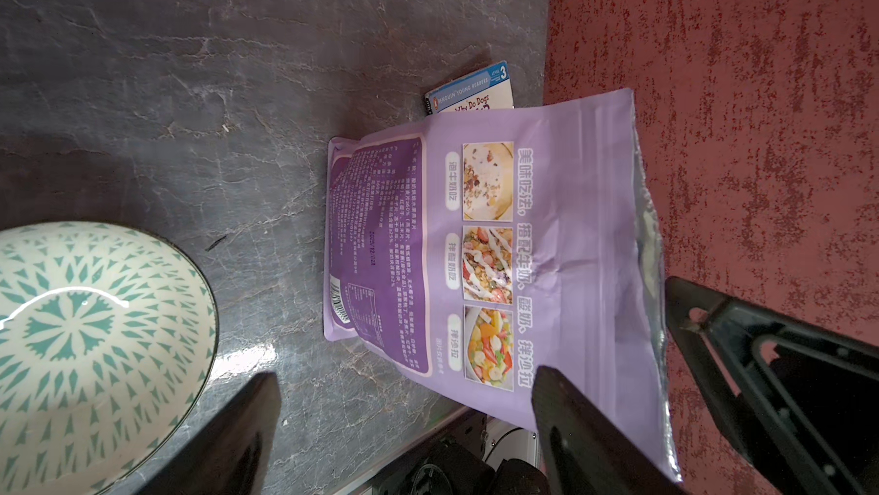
Query: Does the ray from the fingers go within 30 mm of the pouch at <499, 253>? (yes/no)
Result: no
Query: how far left-right is the breakfast bowl at <57, 340> relative to the hand
Measure in millimetres.
Result: left: 180 mm
Query: How close are the fingertips to the blue dog book at <474, 94>, distance-wise? Measure in millimetres.
Result: 371 mm
